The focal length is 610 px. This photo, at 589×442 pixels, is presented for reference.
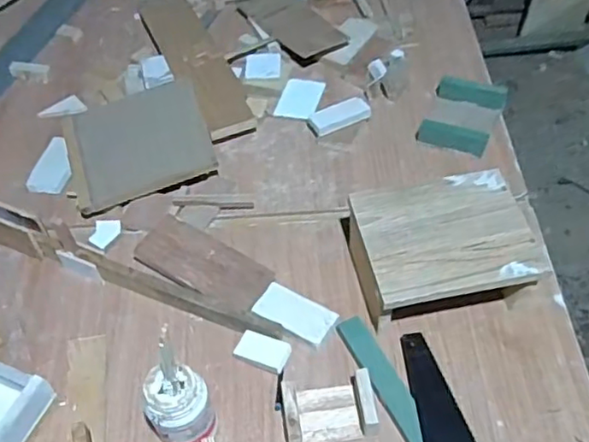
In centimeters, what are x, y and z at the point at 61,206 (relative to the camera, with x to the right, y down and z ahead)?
(-39.8, -1.8, 103.1)

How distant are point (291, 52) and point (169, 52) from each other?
0.807 ft

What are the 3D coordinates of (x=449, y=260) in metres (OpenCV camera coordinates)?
(0.201, 0.058, 0.808)

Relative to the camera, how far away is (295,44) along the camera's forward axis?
1253 millimetres

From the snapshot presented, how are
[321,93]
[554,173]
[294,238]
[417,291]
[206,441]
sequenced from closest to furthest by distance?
1. [206,441]
2. [417,291]
3. [294,238]
4. [321,93]
5. [554,173]

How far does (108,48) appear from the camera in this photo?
4.289 ft

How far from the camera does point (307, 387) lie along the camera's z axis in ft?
2.668

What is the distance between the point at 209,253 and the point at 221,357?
17.2 centimetres

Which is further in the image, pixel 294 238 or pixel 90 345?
pixel 294 238

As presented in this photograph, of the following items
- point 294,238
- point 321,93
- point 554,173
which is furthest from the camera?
point 554,173

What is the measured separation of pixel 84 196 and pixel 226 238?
25.0 cm

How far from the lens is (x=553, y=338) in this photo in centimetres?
84.6

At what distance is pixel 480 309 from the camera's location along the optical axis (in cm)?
88.9

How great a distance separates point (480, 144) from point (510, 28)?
5.131 feet

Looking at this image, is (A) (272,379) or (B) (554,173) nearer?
(A) (272,379)

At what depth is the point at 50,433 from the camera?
0.765 m

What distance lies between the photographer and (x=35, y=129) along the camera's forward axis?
1.150 metres

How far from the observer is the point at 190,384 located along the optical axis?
26.96 inches

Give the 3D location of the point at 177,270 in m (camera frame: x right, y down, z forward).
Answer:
(-0.180, 0.081, 0.916)

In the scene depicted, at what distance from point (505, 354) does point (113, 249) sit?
608 millimetres

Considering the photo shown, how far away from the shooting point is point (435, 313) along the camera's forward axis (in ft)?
2.905

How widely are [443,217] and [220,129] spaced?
1.432 feet

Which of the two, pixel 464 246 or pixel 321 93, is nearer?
pixel 464 246
